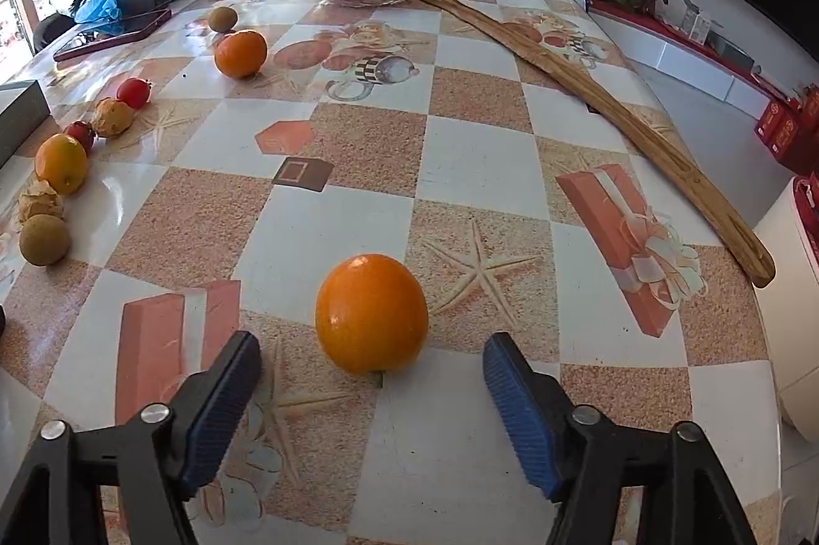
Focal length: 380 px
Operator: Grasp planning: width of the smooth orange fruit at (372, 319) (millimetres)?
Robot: 32mm
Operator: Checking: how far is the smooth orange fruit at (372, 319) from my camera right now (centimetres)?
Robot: 9.9cm
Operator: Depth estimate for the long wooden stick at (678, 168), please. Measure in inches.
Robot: 6.5in
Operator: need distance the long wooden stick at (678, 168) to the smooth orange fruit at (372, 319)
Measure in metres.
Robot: 0.197m
